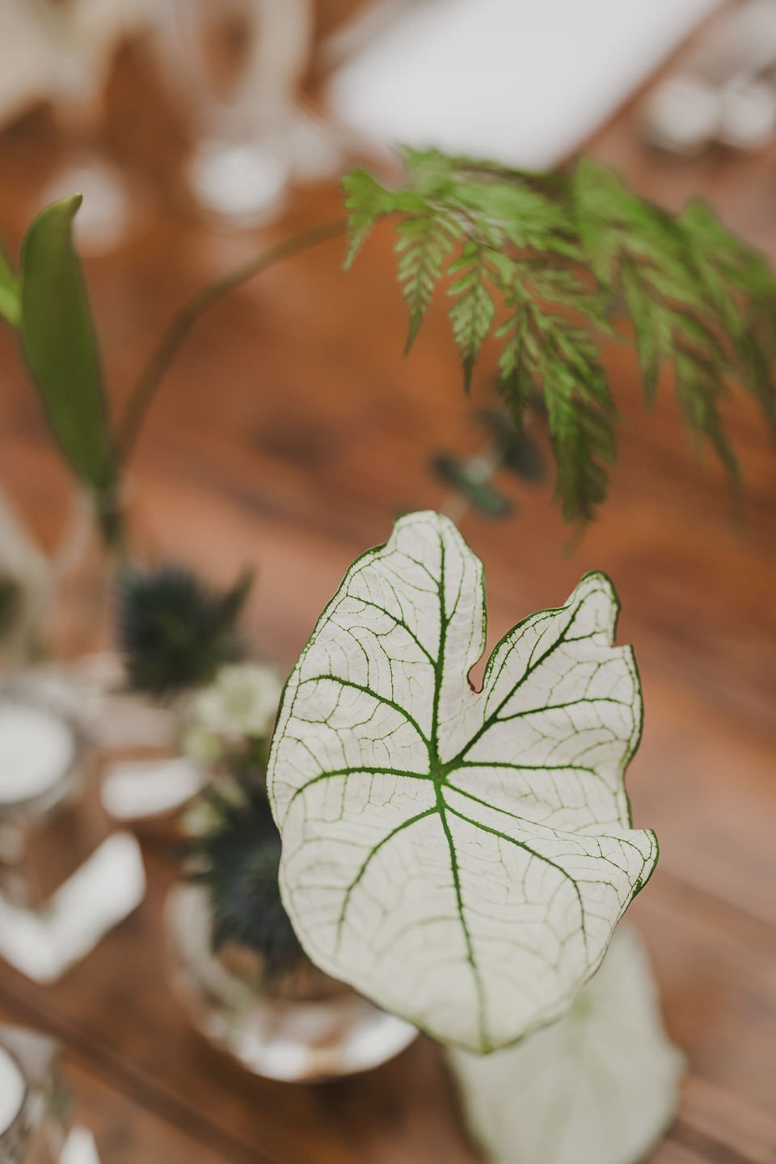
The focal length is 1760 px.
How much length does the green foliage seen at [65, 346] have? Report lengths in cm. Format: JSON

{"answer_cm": 9}

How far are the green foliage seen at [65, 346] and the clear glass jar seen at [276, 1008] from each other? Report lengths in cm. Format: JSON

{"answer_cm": 23}

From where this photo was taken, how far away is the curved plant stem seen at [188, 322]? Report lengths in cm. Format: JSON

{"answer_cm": 59}

